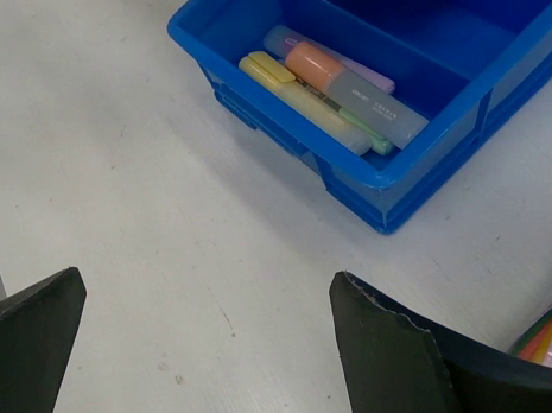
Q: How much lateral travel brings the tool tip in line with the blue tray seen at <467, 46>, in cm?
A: right 17.5
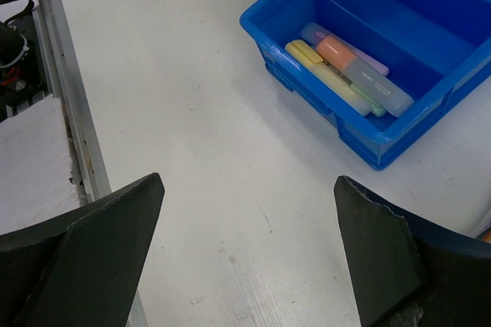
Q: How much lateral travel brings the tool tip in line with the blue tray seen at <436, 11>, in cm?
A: right 19.1
